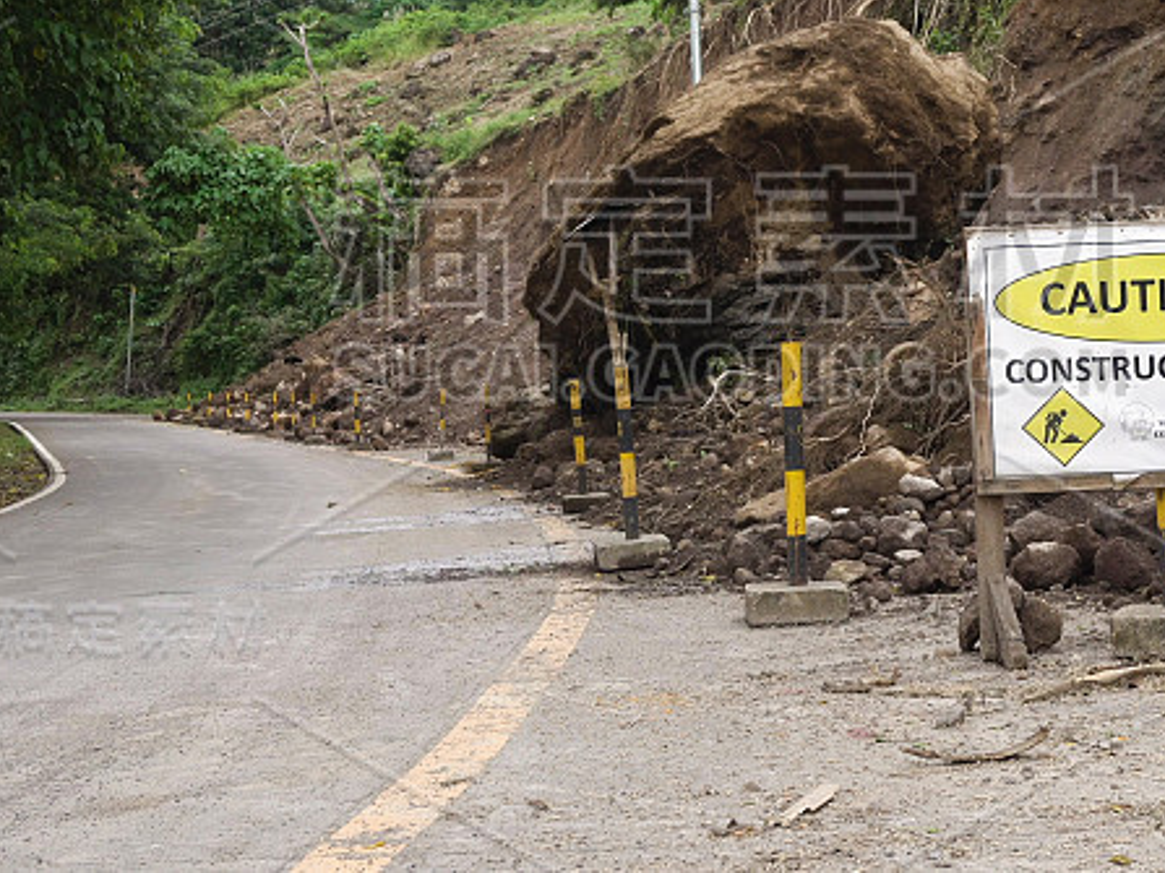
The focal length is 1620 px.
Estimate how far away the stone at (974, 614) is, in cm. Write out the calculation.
Endpoints: (957, 624), (1030, 595)
Actual size ≈ 30.6 cm
Size in pixels = √((1030 − 957)² + (624 − 595)²) = 79 px
Depth = focal length × actual size / size in pixels = 1620 × 30.6 / 79 = 627.5 cm
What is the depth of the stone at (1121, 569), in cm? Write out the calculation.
Endpoints: (1092, 564), (1159, 564)
Actual size ≈ 30.7 cm
Size in pixels = 1159 − 1092 = 67 px
Depth = focal length × actual size / size in pixels = 1620 × 30.7 / 67 = 742.3 cm
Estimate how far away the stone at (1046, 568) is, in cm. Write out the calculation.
Endpoints: (1011, 565), (1081, 565)
Actual size ≈ 32.4 cm
Size in pixels = 1081 − 1011 = 70 px
Depth = focal length × actual size / size in pixels = 1620 × 32.4 / 70 = 749.8 cm
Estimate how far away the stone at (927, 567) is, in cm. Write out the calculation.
Endpoints: (898, 571), (962, 572)
Actual size ≈ 30.8 cm
Size in pixels = √((962 − 898)² + (572 − 571)²) = 64 px
Depth = focal length × actual size / size in pixels = 1620 × 30.8 / 64 = 779.6 cm
